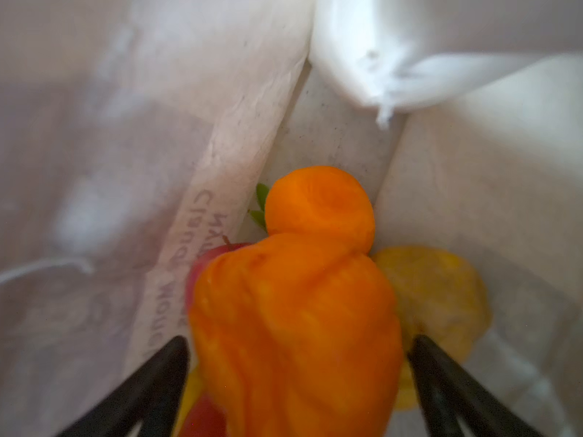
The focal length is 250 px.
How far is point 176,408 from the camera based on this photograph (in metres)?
0.089

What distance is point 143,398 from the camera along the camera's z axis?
0.232 ft

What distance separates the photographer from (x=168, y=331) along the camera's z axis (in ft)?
0.475

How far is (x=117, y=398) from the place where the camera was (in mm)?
66

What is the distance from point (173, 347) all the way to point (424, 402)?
0.089 meters

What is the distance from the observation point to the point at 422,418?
0.127 metres

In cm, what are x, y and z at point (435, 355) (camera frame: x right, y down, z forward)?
(4.8, 4.2, 8.1)

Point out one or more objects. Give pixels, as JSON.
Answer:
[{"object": "red apple", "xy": [209, 257]}, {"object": "pale yellow fruit", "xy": [438, 291]}]

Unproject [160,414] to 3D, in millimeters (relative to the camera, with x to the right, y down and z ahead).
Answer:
(-43, 60, 83)

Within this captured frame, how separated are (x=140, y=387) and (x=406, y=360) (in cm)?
9.8

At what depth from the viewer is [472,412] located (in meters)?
0.063

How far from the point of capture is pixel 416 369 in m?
0.091

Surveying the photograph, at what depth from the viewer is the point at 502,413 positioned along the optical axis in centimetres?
6.0
